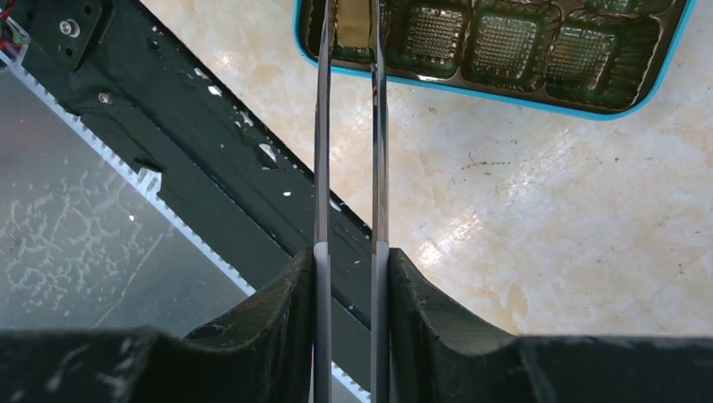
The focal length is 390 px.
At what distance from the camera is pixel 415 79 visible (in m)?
0.205

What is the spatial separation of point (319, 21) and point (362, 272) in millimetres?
188

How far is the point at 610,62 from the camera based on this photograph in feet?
0.701

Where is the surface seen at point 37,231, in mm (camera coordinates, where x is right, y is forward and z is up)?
(-324, 395, -31)

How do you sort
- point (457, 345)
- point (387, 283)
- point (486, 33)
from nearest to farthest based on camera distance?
point (457, 345), point (387, 283), point (486, 33)

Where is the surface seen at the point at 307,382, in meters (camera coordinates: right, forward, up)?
(-0.014, 0.109, -0.051)

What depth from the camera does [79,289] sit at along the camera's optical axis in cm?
40.7

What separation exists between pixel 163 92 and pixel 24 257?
269 millimetres

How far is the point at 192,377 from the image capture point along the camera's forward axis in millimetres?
43

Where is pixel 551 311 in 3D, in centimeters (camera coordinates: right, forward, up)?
(14.7, 28.5, -8.3)

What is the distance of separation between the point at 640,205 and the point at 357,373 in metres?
0.259

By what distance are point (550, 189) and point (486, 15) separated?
0.119 metres

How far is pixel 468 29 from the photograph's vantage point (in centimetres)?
22.3

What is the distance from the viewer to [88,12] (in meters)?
0.295

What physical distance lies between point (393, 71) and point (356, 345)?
234 millimetres

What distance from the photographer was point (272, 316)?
81mm

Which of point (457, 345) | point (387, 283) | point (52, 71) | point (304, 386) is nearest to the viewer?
point (457, 345)

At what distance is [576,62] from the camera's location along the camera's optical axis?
221mm

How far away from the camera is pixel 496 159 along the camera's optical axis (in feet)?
0.849

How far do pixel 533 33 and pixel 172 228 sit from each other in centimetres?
31.9

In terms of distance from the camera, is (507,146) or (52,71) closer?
(507,146)

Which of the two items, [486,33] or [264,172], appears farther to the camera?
[264,172]

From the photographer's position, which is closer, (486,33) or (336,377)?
(486,33)
